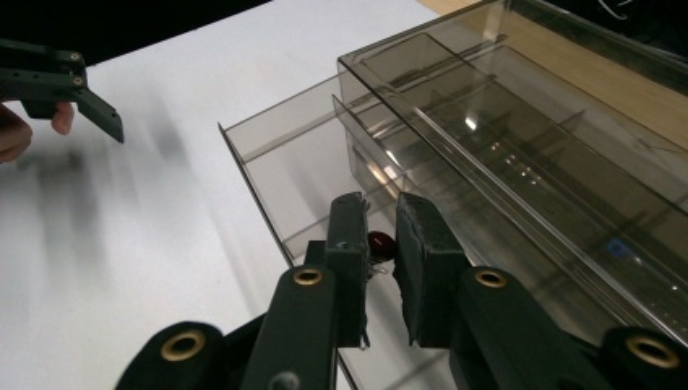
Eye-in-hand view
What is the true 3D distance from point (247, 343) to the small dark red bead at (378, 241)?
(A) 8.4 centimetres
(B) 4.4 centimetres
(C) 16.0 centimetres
B
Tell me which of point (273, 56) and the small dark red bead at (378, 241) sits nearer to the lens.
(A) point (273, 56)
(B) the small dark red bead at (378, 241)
B
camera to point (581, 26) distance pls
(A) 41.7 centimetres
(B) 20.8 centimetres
B
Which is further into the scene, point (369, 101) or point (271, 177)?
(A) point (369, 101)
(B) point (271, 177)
B
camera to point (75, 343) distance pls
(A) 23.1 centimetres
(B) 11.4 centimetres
A
